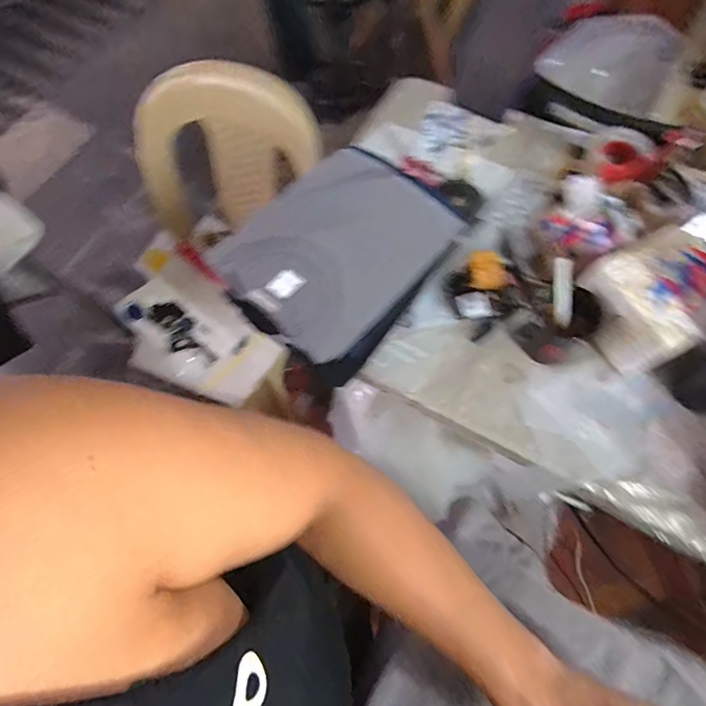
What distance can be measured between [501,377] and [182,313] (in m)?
0.829

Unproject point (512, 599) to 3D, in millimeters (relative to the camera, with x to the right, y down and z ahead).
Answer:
(165, 256, 450)

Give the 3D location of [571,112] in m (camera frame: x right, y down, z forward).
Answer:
(0.420, -0.463, 0.835)

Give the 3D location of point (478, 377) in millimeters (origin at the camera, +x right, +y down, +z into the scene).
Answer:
(188, 36, 649)

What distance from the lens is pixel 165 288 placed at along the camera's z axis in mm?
1134

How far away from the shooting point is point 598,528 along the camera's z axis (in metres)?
1.438

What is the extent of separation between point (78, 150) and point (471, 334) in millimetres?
2278

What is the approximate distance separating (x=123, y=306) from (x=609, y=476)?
1137 mm

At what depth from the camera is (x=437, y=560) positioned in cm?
32.6

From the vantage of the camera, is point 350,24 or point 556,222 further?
point 350,24

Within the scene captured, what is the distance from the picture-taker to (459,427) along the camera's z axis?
0.650 metres

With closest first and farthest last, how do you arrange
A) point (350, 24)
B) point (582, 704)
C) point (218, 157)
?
1. point (582, 704)
2. point (218, 157)
3. point (350, 24)

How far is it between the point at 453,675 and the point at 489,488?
51.4 centimetres

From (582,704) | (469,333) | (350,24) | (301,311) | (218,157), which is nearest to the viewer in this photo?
(582,704)

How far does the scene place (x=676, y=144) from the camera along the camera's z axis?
2.425ft

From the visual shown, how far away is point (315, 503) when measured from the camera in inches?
11.41

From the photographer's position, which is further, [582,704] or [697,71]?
[697,71]

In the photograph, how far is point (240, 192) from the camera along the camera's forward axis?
110.4 centimetres

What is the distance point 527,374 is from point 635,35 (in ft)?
3.258

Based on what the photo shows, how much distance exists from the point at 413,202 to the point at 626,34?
0.905 m

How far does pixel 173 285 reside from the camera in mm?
1134

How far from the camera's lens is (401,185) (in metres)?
0.629
